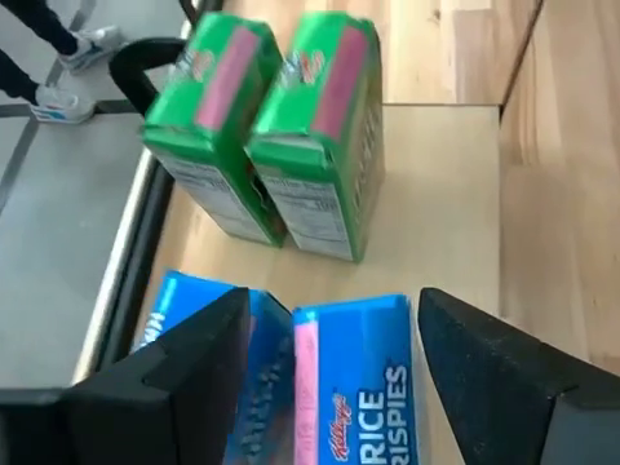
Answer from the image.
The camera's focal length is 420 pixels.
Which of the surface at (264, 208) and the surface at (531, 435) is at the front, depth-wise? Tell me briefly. Closer: the surface at (531, 435)
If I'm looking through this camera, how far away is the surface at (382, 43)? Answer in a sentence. It's roughly 39.0 centimeters from the lens.
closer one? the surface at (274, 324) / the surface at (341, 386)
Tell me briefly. The surface at (341, 386), it seems.
